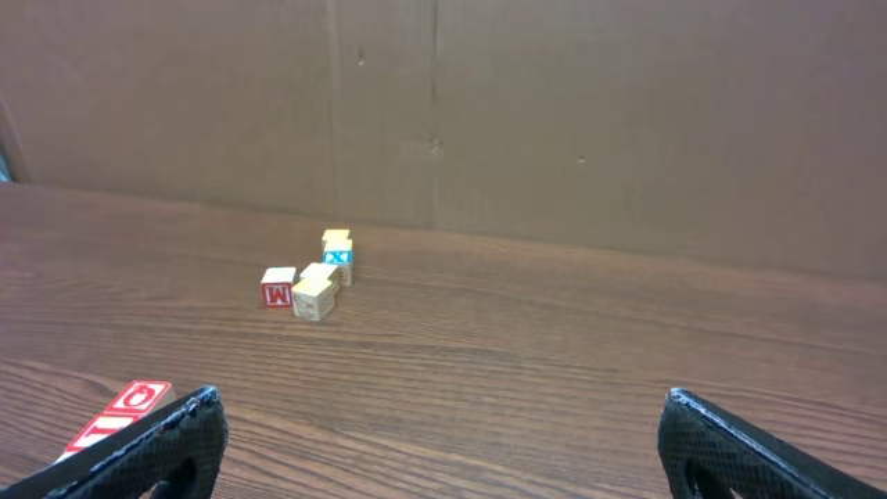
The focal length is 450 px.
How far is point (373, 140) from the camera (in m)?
0.63
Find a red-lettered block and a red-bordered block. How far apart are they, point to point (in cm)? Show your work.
Red-lettered block: at (279, 279), depth ≈ 45.4 cm
Red-bordered block: at (140, 395), depth ≈ 30.6 cm
Offset across the image ≈ 8.2 cm
Depth offset = 45.4 - 30.6 = 14.8 cm
Total distance = √(offset across the image² + depth offset²) = √(8.2² + 14.8²) = 16.9 cm
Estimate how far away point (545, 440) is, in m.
0.32
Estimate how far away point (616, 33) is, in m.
0.50
